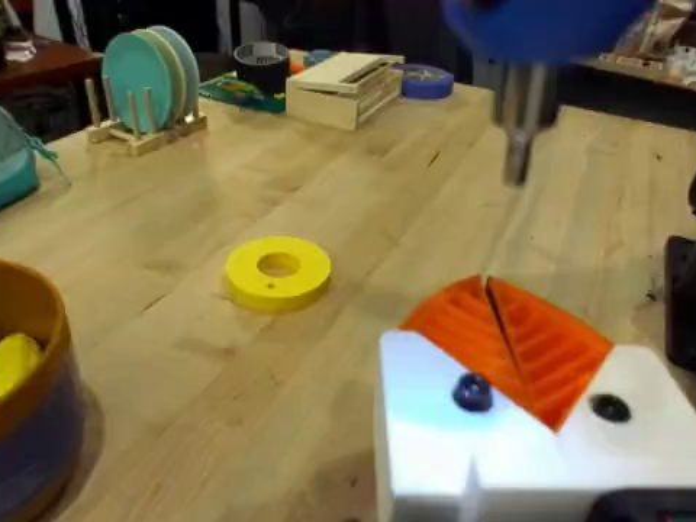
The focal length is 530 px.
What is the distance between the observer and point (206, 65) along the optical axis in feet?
5.080

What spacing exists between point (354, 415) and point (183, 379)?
120 millimetres

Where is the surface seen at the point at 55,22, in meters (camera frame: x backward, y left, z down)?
(-2.172, 1.184, -0.967)

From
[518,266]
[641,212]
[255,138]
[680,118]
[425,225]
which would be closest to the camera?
[518,266]

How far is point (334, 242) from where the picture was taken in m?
0.510

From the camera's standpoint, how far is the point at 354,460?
31.8 centimetres

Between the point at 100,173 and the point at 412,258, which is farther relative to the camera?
the point at 100,173

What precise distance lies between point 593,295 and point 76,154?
23.23 inches

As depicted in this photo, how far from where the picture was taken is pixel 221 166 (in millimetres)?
634

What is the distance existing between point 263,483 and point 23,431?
127 mm

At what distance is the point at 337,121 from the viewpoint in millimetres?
749

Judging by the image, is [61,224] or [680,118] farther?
[680,118]

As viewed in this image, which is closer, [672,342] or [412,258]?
[672,342]

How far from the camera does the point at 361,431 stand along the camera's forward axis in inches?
13.17

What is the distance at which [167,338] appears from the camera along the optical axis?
1.290 feet

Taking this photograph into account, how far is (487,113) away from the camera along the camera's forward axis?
82.3 centimetres

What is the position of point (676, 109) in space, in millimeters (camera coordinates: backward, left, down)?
(-1601, -1004, -463)

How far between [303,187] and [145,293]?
0.753 feet

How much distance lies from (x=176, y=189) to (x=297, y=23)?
1.227 meters

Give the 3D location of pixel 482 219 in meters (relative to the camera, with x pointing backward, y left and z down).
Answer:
(-0.559, -0.143, -0.044)

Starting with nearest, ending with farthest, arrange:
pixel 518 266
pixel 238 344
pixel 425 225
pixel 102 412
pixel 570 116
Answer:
pixel 102 412
pixel 238 344
pixel 518 266
pixel 425 225
pixel 570 116

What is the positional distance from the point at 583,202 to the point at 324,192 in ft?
0.972

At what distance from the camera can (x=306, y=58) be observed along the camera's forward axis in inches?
38.45
